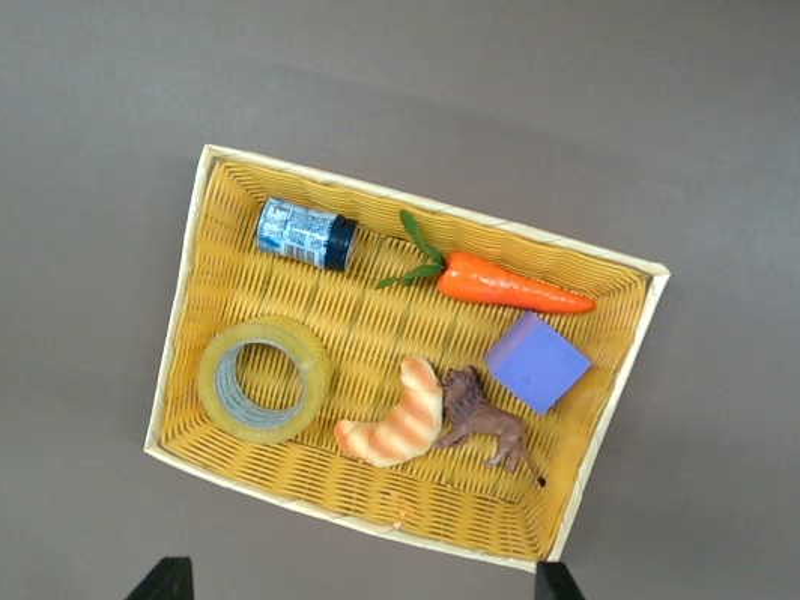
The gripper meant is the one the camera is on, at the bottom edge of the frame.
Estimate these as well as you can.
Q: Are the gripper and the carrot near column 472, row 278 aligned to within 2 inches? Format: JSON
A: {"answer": false}
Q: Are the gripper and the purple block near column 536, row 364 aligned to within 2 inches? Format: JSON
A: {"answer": false}
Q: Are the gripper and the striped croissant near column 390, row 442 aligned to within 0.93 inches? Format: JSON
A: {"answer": false}
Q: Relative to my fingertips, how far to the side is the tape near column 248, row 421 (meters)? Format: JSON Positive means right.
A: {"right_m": -0.130}
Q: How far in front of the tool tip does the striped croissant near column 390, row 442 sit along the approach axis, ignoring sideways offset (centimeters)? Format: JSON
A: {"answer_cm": 36.8}
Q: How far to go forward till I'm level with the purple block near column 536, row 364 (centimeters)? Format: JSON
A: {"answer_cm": 32.4}
